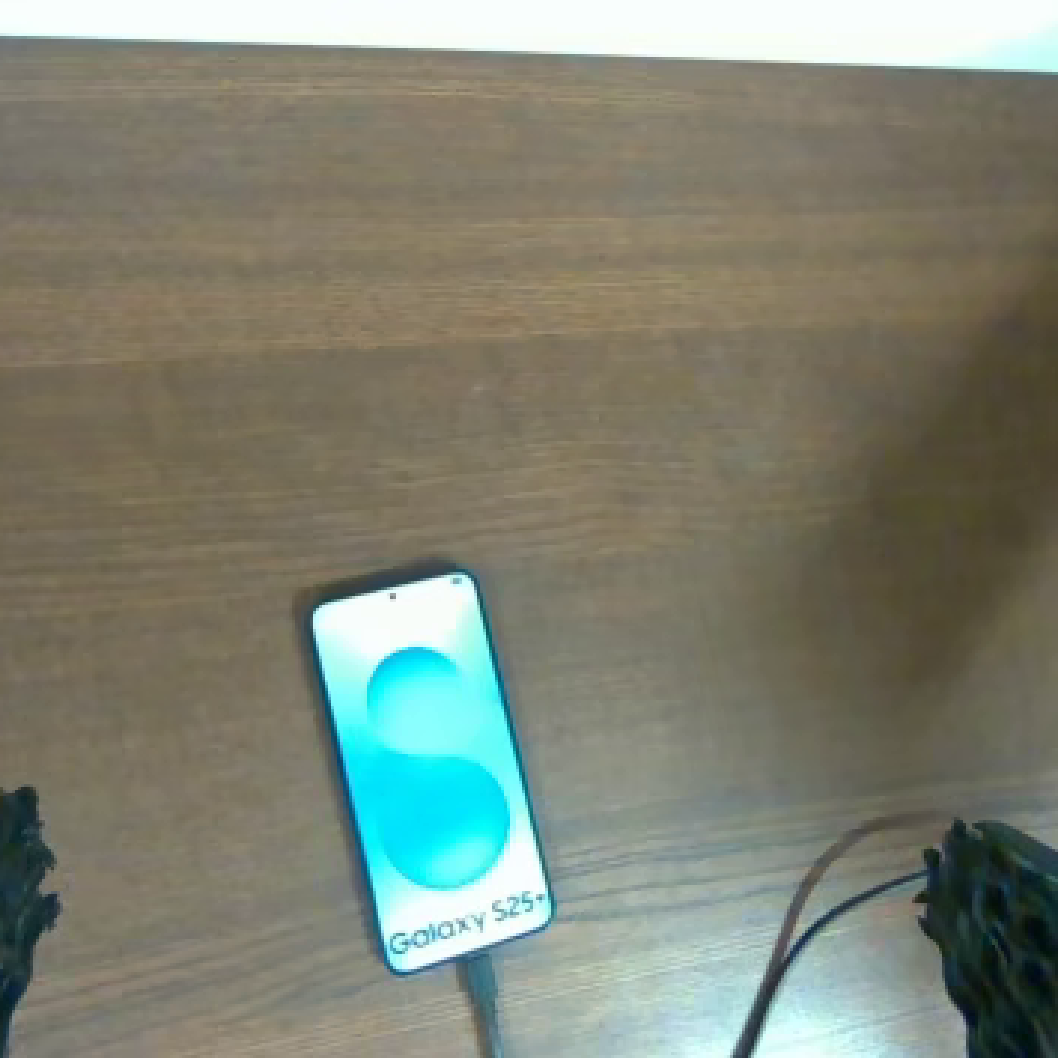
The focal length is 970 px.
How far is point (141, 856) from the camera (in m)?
0.39
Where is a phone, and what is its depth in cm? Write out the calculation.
Pixel: (400, 636)
Endpoints: (389, 586), (473, 949)
Apparent span = √((473 - 389)² + (949 - 586)²) = 373 px
Real span ≈ 15.6 cm
Distance = focal length × real span / apparent span = 970 × 15.6 / 373 = 40.6 cm
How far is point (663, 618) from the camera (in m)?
0.46
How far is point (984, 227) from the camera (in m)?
0.54
